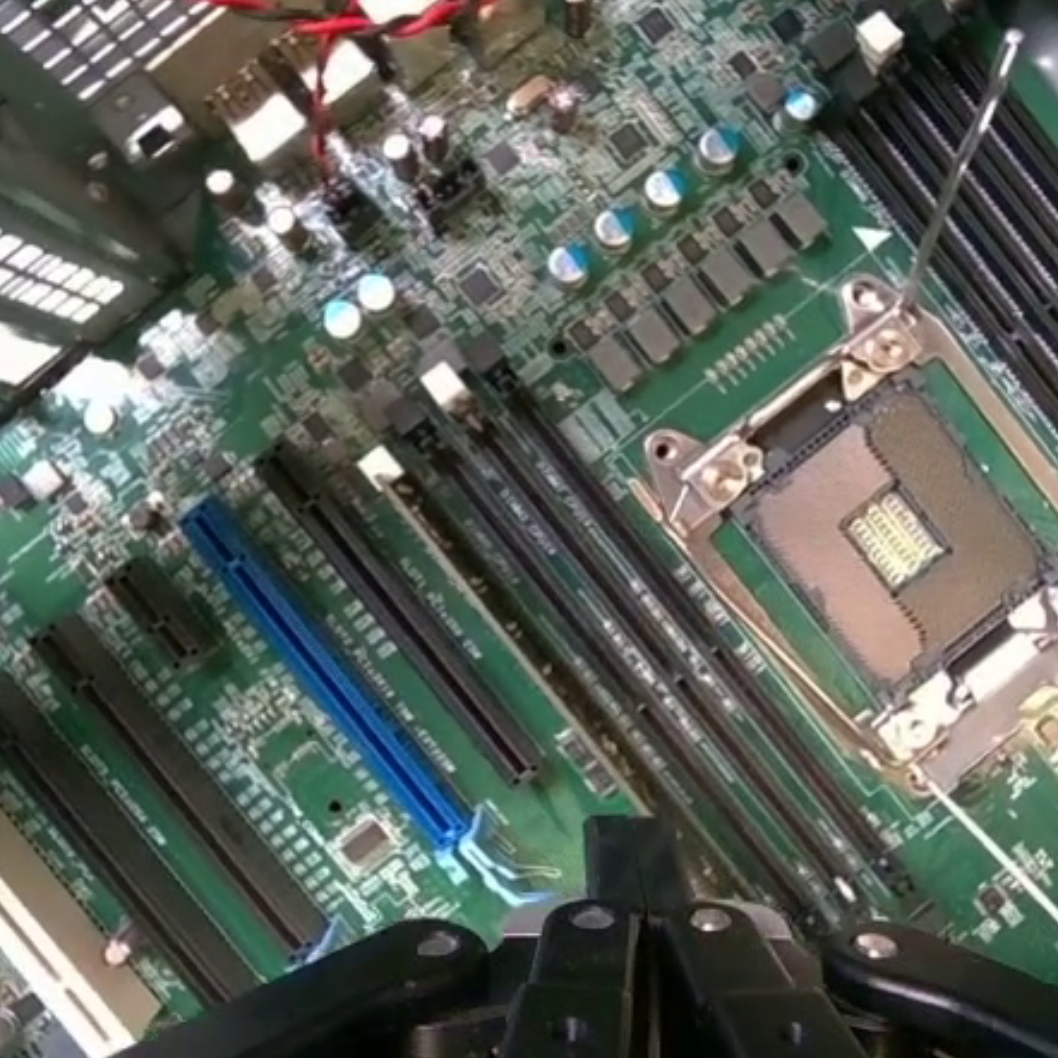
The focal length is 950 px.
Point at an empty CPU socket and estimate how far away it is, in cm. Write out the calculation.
Position in the image: (905, 538)
Edges: (792, 409), (977, 639)
Size in pixels = sqrt((977 - 792)^2 + (639 - 409)^2) = 295 px
Real size ≈ 6.6 cm
Depth = focal length * real size / size in pixels = 950 * 6.6 / 295 = 21.3 cm
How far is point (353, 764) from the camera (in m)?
0.211
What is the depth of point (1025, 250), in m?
0.211
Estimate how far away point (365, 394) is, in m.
0.209
